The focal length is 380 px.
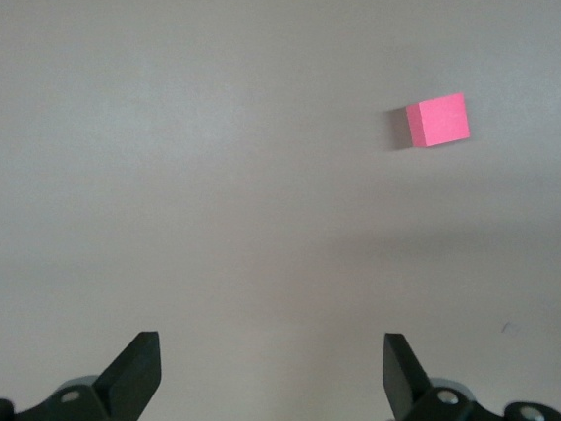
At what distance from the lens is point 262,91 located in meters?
0.555

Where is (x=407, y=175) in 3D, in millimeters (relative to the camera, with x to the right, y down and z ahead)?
(191, -53, 565)

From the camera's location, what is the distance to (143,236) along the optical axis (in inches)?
23.66

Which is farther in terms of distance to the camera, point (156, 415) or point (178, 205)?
point (156, 415)

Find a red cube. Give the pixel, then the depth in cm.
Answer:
(437, 120), 49.2 cm

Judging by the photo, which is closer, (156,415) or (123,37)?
(123,37)

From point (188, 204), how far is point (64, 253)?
0.218m

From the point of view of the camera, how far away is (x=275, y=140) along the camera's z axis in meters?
0.566

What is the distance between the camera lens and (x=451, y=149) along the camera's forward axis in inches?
21.86

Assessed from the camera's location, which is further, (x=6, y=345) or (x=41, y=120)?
(x=6, y=345)

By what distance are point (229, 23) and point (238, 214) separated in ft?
0.907

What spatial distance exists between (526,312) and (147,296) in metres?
0.611

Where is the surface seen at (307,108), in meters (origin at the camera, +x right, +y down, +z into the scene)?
(0.040, -0.149, 0.556)

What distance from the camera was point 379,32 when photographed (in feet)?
1.749

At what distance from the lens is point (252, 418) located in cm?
64.8

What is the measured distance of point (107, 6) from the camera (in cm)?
54.5

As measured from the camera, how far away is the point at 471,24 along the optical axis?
525mm

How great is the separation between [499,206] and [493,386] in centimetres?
30.6
